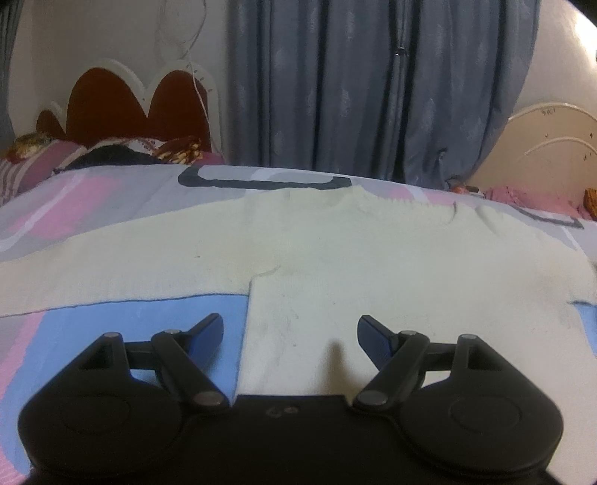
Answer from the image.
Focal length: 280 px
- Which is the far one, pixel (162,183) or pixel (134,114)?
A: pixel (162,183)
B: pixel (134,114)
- B
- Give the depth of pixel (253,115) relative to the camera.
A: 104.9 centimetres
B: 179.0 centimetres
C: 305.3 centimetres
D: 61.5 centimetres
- A
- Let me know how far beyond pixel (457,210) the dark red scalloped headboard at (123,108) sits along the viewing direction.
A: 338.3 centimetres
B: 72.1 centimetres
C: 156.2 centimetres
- B
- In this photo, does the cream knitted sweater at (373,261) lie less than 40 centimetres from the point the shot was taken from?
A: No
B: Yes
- B
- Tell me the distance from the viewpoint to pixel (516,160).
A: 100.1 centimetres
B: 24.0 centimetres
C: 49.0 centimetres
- A
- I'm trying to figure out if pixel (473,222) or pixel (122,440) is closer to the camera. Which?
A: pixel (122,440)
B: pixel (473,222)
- A
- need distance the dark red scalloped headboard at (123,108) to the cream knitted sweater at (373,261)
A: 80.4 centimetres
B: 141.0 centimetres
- B
